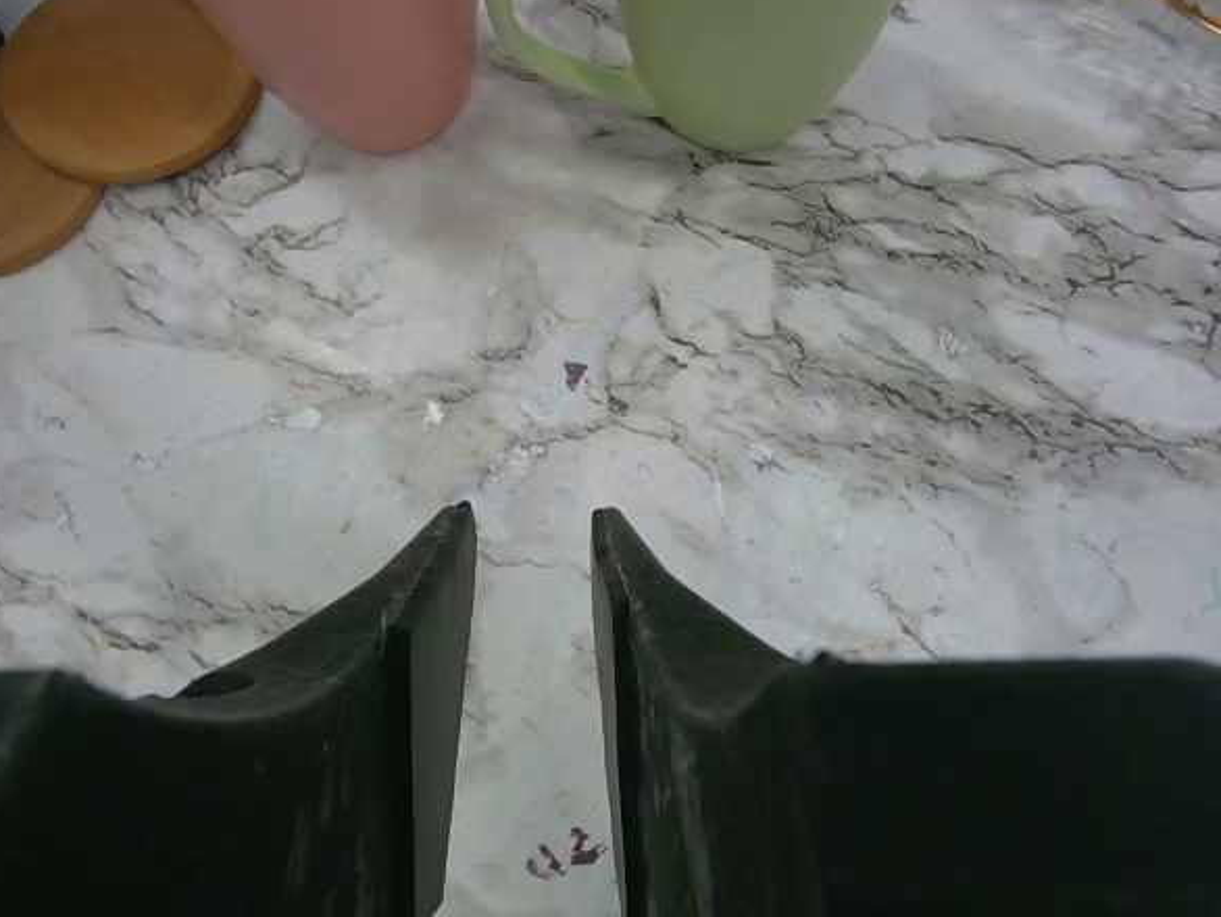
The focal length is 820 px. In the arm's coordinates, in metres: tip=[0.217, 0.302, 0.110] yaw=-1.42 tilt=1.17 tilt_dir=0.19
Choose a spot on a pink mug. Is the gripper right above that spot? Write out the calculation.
Pink mug: at (349, 11)
Spot straight below the gripper: (571, 585)
Offset right in the image ~ -0.049 m
Offset up in the image ~ 0.138 m
Image right, in the arm's axes = (cos(yaw), sin(yaw)) = (cos(-1.42), sin(-1.42)) = (0.150, -0.989)
Image up, in the arm's axes = (-sin(yaw), cos(yaw)) = (0.989, 0.150)
Move = offset right * image right + offset up * image up = -0.049 * (0.150, -0.989) + 0.138 * (0.989, 0.150) = (0.129, 0.069) m
Goal = tip + move = (0.217, 0.302) + (0.129, 0.069) = (0.346, 0.371) m
Length of the move = sqrt(0.129**2 + 0.069**2) = 0.146 m
Lined up (within 0.02 m)? 0.146 >= 0.02, so no
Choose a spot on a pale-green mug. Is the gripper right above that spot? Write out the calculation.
Pale-green mug: at (755, 15)
Spot straight below the gripper: (571, 585)
Offset right in the image ~ 0.052 m
Offset up in the image ~ 0.125 m
Image right, in the arm's axes = (cos(yaw), sin(yaw)) = (cos(-1.42), sin(-1.42)) = (0.150, -0.989)
Image up, in the arm's axes = (-sin(yaw), cos(yaw)) = (0.989, 0.150)
Move = offset right * image right + offset up * image up = 0.052 * (0.150, -0.989) + 0.125 * (0.989, 0.150) = (0.131, -0.033) m
Goal = tip + move = (0.217, 0.302) + (0.131, -0.033) = (0.348, 0.269) m
Length of the move = sqrt(0.131**2 + (-0.033)**2) = 0.135 m
Lined up (within 0.02 m)? 0.135 >= 0.02, so no
